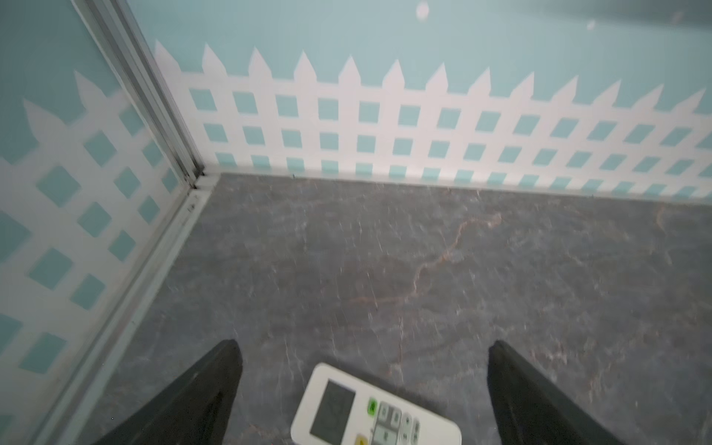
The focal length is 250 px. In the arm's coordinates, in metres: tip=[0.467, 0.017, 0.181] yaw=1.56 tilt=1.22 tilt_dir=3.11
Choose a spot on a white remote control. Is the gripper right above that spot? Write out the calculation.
White remote control: at (347, 413)
Spot straight below the gripper: (345, 417)
Gap right in the picture ≈ 0.002 m
Gap up in the picture ≈ 0.002 m
Picture right, in the arm's axes = (cos(yaw), sin(yaw)) = (cos(1.56), sin(1.56)) = (0.011, 1.000)
Picture up, in the arm's axes = (-sin(yaw), cos(yaw)) = (-1.000, 0.011)
Move = gap right · picture right + gap up · picture up = 0.002 · (0.011, 1.000) + 0.002 · (-1.000, 0.011) = (-0.002, 0.002) m
New position = tip + move = (0.467, 0.017) + (-0.002, 0.002) = (0.465, 0.019) m
Length of the move = √((-0.002)² + 0.002²) = 0.003 m
Lined up (within 0.02 m)? 0.003 < 0.02, so yes
